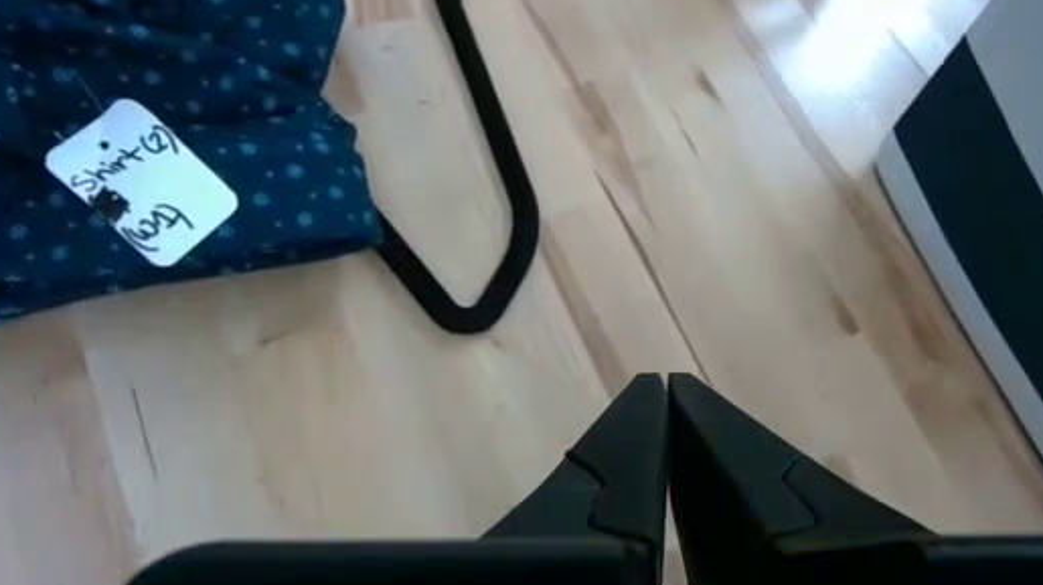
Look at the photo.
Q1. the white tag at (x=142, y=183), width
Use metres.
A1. 0.035 m

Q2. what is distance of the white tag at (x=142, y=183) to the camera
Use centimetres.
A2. 22.2 cm

